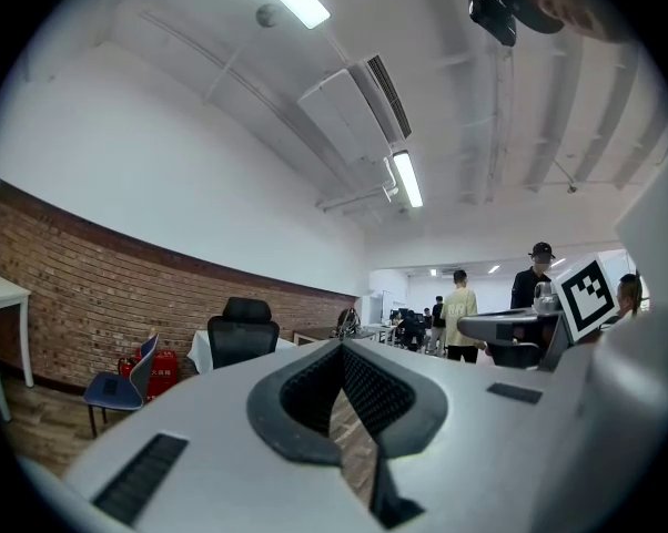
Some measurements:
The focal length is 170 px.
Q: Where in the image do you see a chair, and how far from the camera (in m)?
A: (243, 331), 1.06 metres
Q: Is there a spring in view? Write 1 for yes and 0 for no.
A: 0
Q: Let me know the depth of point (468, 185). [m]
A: 2.24 metres.
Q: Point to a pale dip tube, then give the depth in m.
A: I can't answer that: there isn't a pale dip tube in the photo.
